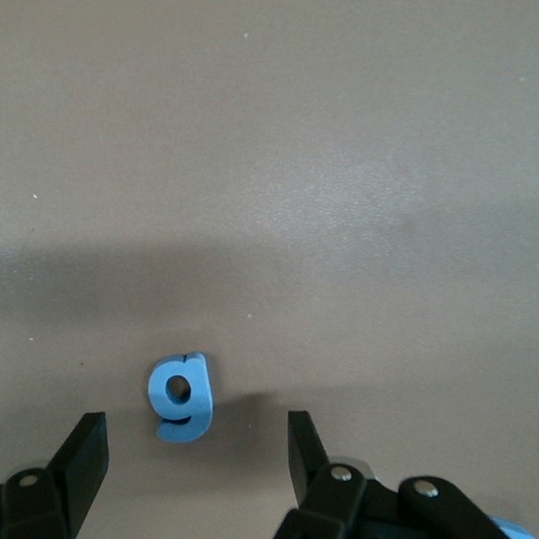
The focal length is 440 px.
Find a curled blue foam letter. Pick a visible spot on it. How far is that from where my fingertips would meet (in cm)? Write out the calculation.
Where the fingertips would meet: at (196, 429), depth ≈ 16.4 cm
Curled blue foam letter: at (185, 414), depth ≈ 17.1 cm
Forward = object depth − fingertip depth = 17.1 − 16.4 = 0.7 cm
Right of the fingertips ≈ -0.5 cm
Down from the fingertips ≈ -0.3 cm
Total distance = √(forward² + right² + down²) = √(0.7² + (-0.5)² + (-0.3)²) = 0.9 cm
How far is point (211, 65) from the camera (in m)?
0.169
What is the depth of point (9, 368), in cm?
17.6
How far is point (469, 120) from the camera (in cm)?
17.2
